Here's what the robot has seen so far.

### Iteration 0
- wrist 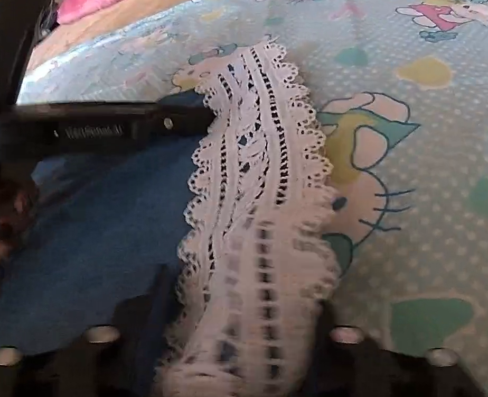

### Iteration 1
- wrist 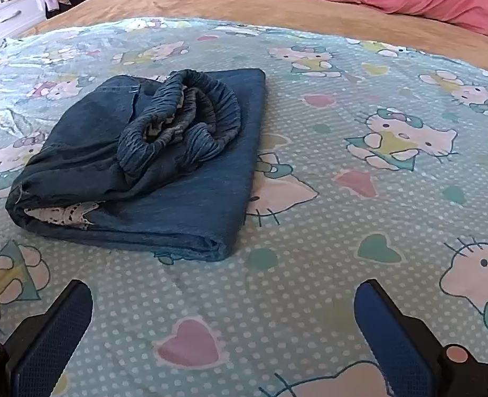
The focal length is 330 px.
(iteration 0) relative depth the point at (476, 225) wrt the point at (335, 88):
-3.2 in.
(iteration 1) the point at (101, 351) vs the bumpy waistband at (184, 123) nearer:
The point at (101, 351).
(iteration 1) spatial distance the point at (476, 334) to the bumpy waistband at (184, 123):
9.6 in.
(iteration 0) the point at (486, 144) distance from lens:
4.5 in.
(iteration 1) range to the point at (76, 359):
5.9 in.
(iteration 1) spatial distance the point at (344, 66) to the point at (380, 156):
7.5 in.
